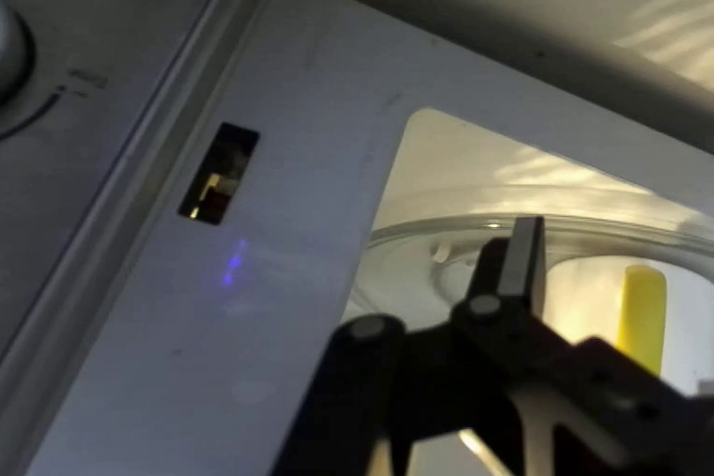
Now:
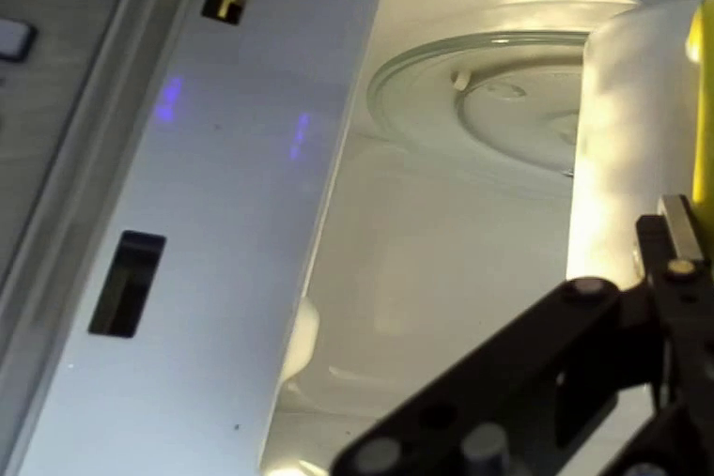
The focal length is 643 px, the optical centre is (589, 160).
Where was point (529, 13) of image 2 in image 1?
[531, 194]
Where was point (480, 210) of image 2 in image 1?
hidden
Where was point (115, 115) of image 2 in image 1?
[53, 354]
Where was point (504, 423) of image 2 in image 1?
on the gripper
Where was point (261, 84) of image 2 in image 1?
[238, 296]
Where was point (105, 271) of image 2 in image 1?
out of view
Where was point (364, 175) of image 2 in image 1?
hidden
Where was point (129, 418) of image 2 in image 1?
out of view
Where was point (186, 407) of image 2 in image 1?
out of view
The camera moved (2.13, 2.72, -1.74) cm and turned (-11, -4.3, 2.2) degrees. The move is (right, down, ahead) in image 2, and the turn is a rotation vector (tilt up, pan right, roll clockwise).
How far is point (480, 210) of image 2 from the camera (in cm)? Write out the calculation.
In image 1: hidden, so can't triangulate
Depth by eye ≈ 48.4 cm
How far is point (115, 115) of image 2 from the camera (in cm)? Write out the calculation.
In image 1: (53, 354)
Lens distortion: small
Corrected for the turn = (53, 354) rotated by (11, 4.3, -2.2) degrees = (153, 236)
Shift in y = 236 − 115 = 121 px
Pixels from centre = 236 − 160 = 76 px
Depth = (focal length × move down − pixels from centre × move ahead) / shift = (643 × 2.72 − 76 × (-1.74)) / 121 = (1748.96 − (-132.24)) / 121 = 1881.2 / 121 = 15.5 cm
